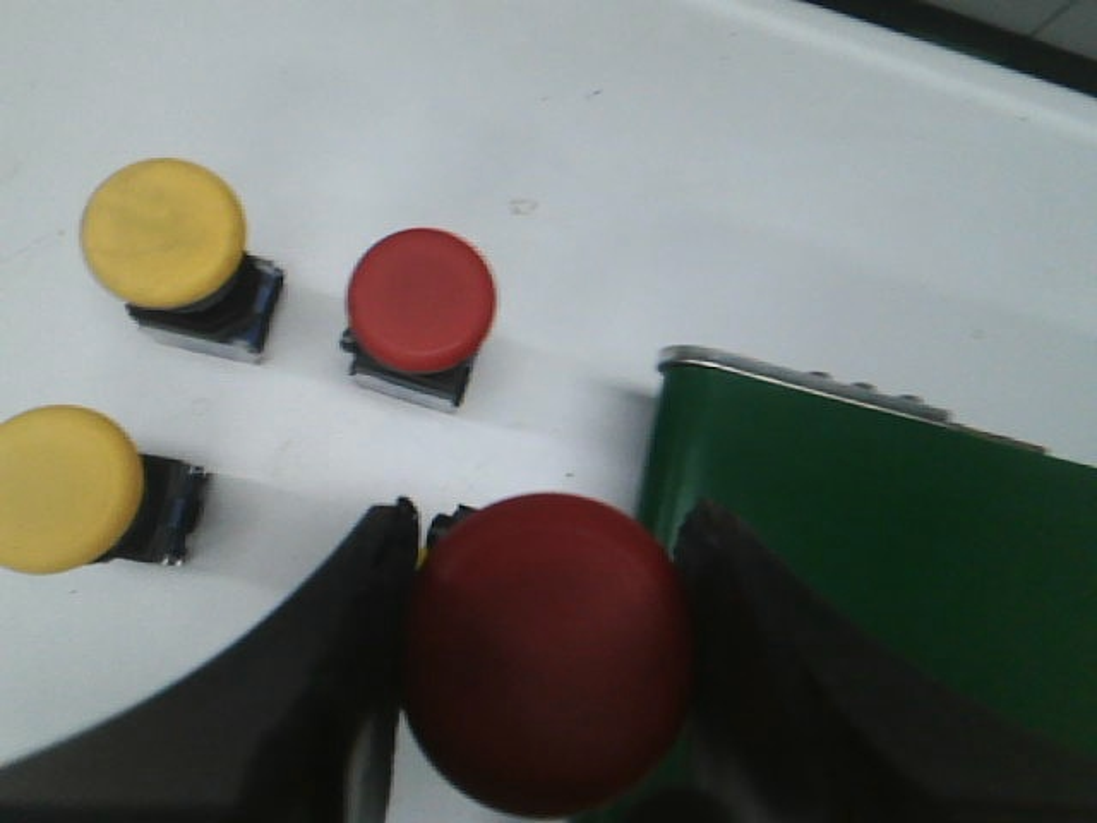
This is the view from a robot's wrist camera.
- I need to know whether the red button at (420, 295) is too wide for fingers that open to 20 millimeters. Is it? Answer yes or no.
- Yes.
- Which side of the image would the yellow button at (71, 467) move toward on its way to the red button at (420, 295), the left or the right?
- Right.
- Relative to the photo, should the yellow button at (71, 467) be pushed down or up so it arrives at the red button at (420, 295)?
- Up.
